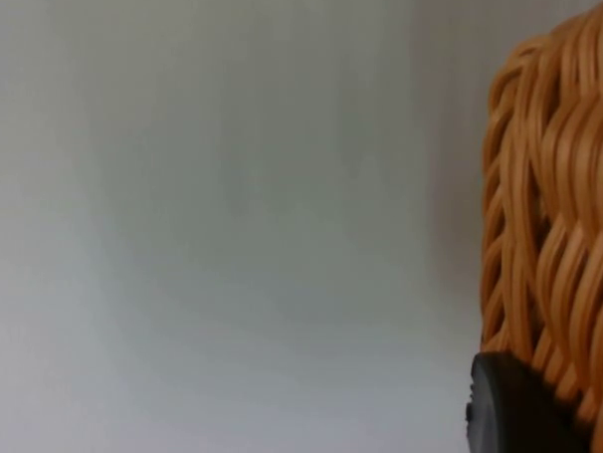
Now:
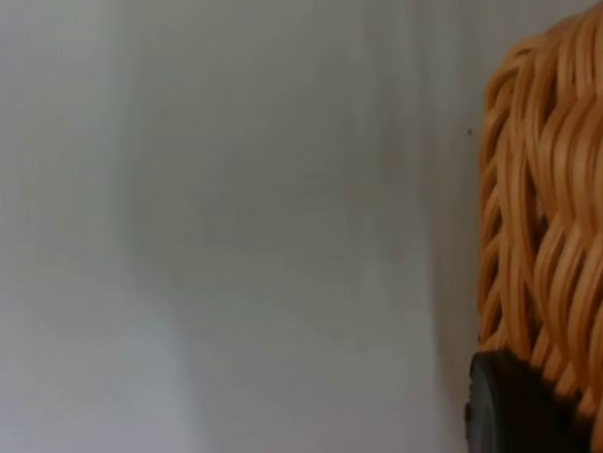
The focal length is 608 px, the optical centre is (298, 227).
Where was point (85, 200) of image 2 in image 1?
[424, 44]
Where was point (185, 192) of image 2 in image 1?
[477, 51]
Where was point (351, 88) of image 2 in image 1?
[582, 3]
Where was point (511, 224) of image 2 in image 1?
moved
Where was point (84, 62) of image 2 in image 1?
out of view
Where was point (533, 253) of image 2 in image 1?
moved
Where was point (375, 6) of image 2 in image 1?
out of view
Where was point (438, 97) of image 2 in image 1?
out of view
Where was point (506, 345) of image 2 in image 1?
moved
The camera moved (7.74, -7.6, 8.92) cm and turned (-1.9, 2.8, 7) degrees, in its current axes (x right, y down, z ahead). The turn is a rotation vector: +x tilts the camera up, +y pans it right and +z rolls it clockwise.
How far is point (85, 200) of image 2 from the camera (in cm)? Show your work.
In image 1: (424, 44)
Lens distortion: small
Without the rotation = (424, 44) rotated by (1.9, -2.8, -7) degrees = (370, 11)
Shift in x = 370 - 85 = 285 px
Pixels from centre = 370 - 298 = 72 px
Depth = (focal length * move right - pixels from centre * move ahead) / shift = (608 * 7.74 - 72 * 8.92) / 285 = (4705.92 - 642.24) / 285 = 4063.68 / 285 = 14.3 cm
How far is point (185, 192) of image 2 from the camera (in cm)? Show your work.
In image 1: (477, 51)
Lens distortion: small
Without the rotation = (477, 51) rotated by (1.9, -2.8, -7) degrees = (423, 13)
Shift in x = 423 - 185 = 238 px
Pixels from centre = 423 - 298 = 125 px
Depth = (focal length * move right - pixels from centre * move ahead) / shift = (608 * 7.74 - 125 * 8.92) / 238 = (4705.92 - 1115) / 238 = 3590.92 / 238 = 15.1 cm
